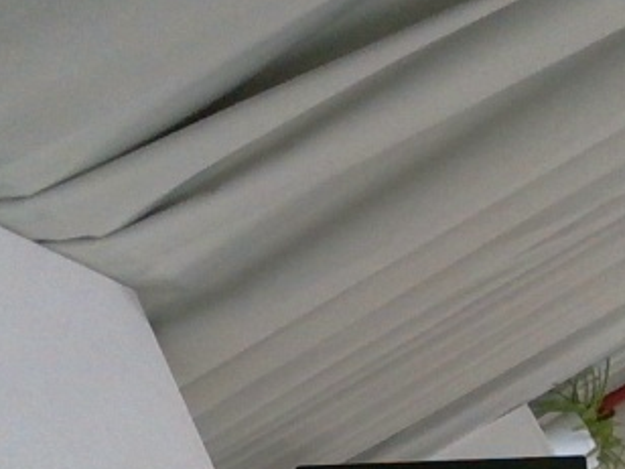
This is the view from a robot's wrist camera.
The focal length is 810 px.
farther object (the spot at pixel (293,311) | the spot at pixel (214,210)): the spot at pixel (293,311)
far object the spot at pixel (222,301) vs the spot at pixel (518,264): the spot at pixel (518,264)
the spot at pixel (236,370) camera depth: 1.161 meters
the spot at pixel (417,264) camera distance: 1.118 meters
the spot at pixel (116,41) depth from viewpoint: 0.616 meters
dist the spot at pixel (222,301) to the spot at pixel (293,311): 0.093 meters
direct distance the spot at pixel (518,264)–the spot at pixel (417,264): 0.233 meters
